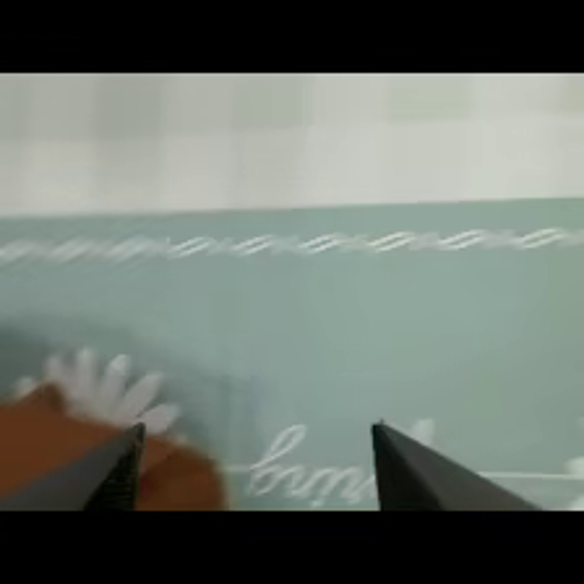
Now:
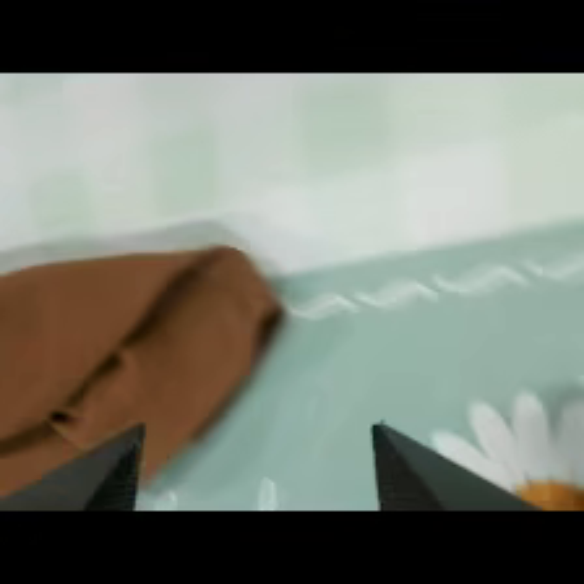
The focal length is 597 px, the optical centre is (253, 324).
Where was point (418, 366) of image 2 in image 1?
[572, 324]
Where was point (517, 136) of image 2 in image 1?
out of view
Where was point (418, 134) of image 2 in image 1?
out of view
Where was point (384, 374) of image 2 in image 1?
[537, 329]
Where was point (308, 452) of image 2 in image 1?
[439, 405]
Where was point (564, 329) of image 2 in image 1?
out of view
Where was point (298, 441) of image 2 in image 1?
[430, 393]
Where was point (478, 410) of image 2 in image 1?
out of view
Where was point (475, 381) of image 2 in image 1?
out of view
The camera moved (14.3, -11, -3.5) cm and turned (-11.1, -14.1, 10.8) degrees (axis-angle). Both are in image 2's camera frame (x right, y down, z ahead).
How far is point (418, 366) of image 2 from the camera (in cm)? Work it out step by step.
In image 1: (572, 324)
Lens distortion: small
Corrected for the turn = (572, 324) rotated by (11.1, 14.1, -10.8) degrees = (790, 105)
Shift in x = 790 − 418 = 372 px
Pixels from centre = 790 − 253 = 537 px
Depth = (focal length × move right − pixels from centre × move ahead) ÷ shift = (597 × 14.3 − 537 × (-3.5)) ÷ 372 = (8537.1 − (-1879.5)) ÷ 372 = 10416.6 ÷ 372 = 28.0 cm
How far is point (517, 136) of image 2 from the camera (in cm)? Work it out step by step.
In image 1: out of view, so can't triangulate
Depth ≈ 24.2 cm
